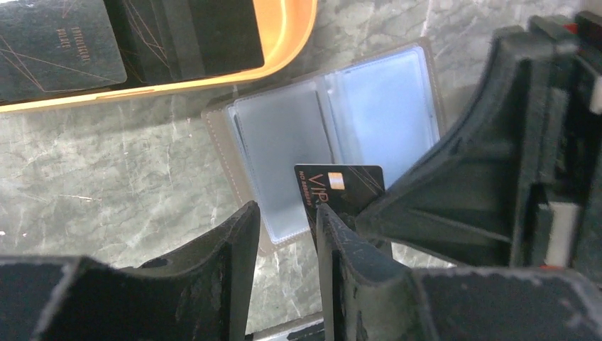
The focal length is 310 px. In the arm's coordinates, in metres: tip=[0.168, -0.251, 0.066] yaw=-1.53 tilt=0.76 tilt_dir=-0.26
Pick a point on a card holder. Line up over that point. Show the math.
Card holder: at (354, 114)
Where the gripper would land: (267, 183)
Gap right in the image ≈ 0.056 m
Gap up in the image ≈ 0.047 m
Image right, in the arm's axes = (cos(yaw), sin(yaw)) = (cos(-1.53), sin(-1.53)) = (0.041, -0.999)
Image up, in the arm's axes = (-sin(yaw), cos(yaw)) = (0.999, 0.041)
Move = gap right · image right + gap up · image up = 0.056 · (0.041, -0.999) + 0.047 · (0.999, 0.041) = (0.049, -0.054) m
Target = tip + move = (0.168, -0.251) + (0.049, -0.054) = (0.217, -0.305) m
Distance to move = √(0.049² + (-0.054)²) = 0.073 m
Lined up before the move (within 0.02 m)? 0.073 ≥ 0.02, so no
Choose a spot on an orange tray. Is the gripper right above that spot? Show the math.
Orange tray: at (285, 15)
Where the gripper would land: (267, 183)
Gap right in the image ≈ 0.009 m
Gap up in the image ≈ 0.104 m
Image right, in the arm's axes = (cos(yaw), sin(yaw)) = (cos(-1.53), sin(-1.53)) = (0.041, -0.999)
Image up, in the arm's axes = (-sin(yaw), cos(yaw)) = (0.999, 0.041)
Move = gap right · image right + gap up · image up = 0.009 · (0.041, -0.999) + 0.104 · (0.999, 0.041) = (0.104, -0.005) m
Target = tip + move = (0.168, -0.251) + (0.104, -0.005) = (0.272, -0.256) m
Distance to move = √(0.104² + (-0.005)²) = 0.104 m
Lined up (within 0.02 m)? 0.104 ≥ 0.02, so no
